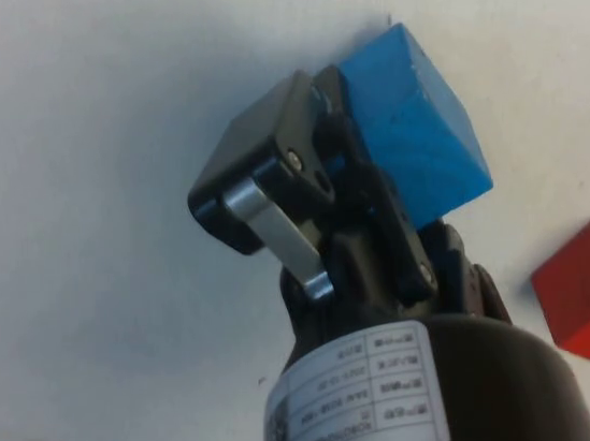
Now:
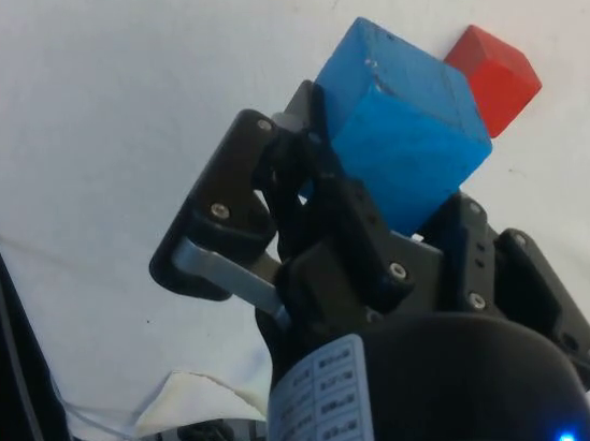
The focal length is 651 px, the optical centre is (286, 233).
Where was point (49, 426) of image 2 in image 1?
out of view
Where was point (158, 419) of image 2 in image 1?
out of view
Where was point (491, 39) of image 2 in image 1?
out of view
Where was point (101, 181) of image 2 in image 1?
[76, 378]
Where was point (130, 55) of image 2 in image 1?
[109, 245]
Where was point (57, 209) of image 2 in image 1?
[21, 405]
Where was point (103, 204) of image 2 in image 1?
[81, 400]
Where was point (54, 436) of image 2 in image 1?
out of view
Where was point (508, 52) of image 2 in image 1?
out of view
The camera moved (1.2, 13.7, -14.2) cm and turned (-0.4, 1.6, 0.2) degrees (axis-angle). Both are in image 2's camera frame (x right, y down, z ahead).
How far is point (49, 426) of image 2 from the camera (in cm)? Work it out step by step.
Match in image 1: out of view, so can't triangulate
Depth by eye ≈ 85.2 cm
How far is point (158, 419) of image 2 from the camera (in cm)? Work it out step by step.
Match in image 1: out of view, so can't triangulate
Depth by eye ≈ 78.8 cm
